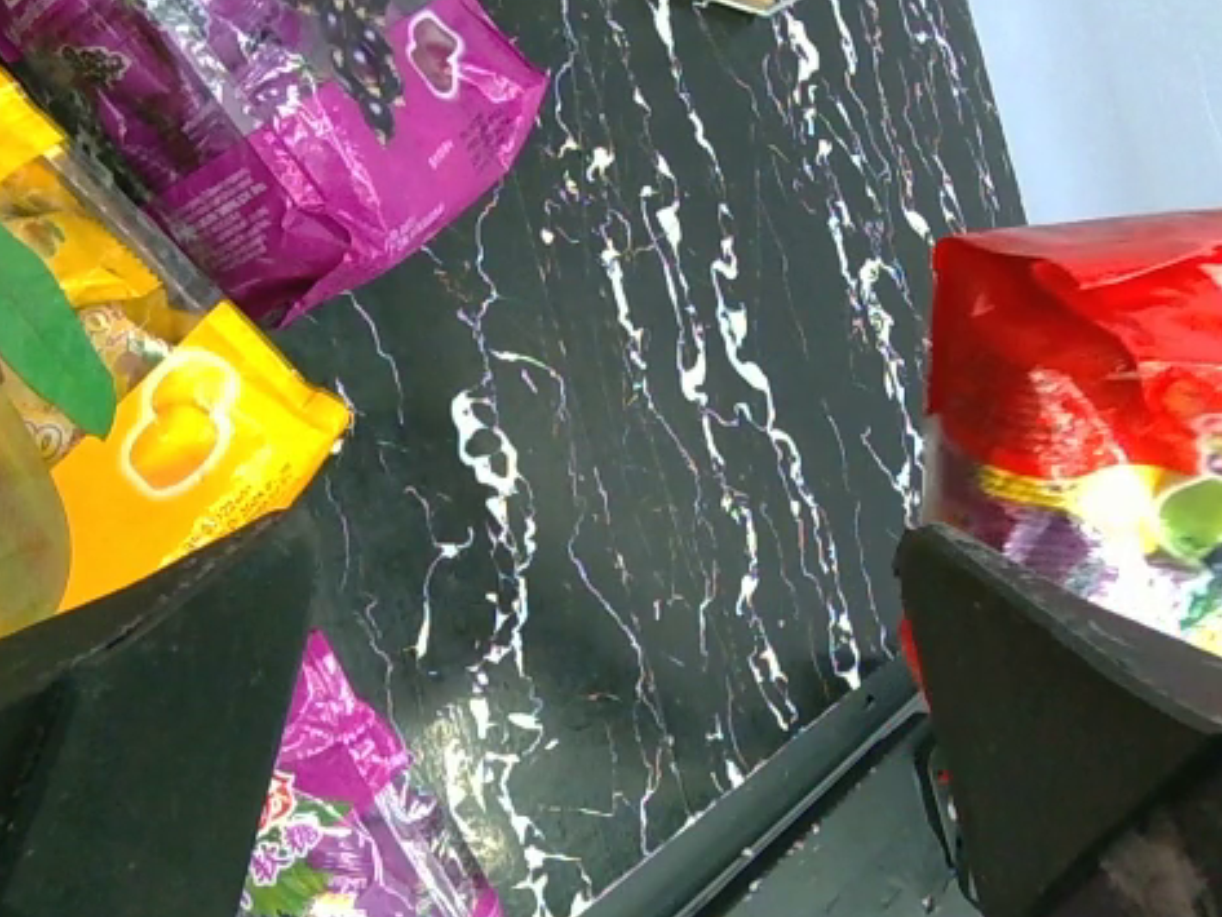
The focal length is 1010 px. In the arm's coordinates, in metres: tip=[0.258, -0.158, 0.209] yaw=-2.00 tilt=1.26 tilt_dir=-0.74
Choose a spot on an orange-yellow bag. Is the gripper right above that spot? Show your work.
Orange-yellow bag: at (40, 417)
Going straight down, the gripper lands at: (137, 599)
Offset right in the image ≈ -0.048 m
Offset up in the image ≈ 0.033 m
Image right, in the arm's axes = (cos(yaw), sin(yaw)) = (cos(-2.00), sin(-2.00)) = (-0.416, -0.909)
Image up, in the arm's axes = (-sin(yaw), cos(yaw)) = (0.909, -0.416)
Move = offset right · image right + offset up · image up = -0.048 · (-0.416, -0.909) + 0.033 · (0.909, -0.416) = (0.050, 0.030) m
Target = tip + move = (0.258, -0.158) + (0.050, 0.030) = (0.308, -0.128) m
Distance to move = √(0.050² + 0.030²) = 0.058 m
Lined up (within 0.02 m)? 0.058 ≥ 0.02, so no
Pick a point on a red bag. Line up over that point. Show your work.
Red bag: at (1158, 391)
Going straight down, the gripper lands at: (137, 599)
Offset right in the image ≈ 0.140 m
Offset up in the image ≈ 0.044 m
Image right, in the arm's axes = (cos(yaw), sin(yaw)) = (cos(-2.00), sin(-2.00)) = (-0.416, -0.909)
Image up, in the arm's axes = (-sin(yaw), cos(yaw)) = (0.909, -0.416)
Move = offset right · image right + offset up · image up = 0.140 · (-0.416, -0.909) + 0.044 · (0.909, -0.416) = (-0.018, -0.146) m
Target = tip + move = (0.258, -0.158) + (-0.018, -0.146) = (0.240, -0.304) m
Distance to move = √((-0.018)² + (-0.146)²) = 0.147 m
Lined up to begin with (within 0.02 m)? 0.147 ≥ 0.02, so no
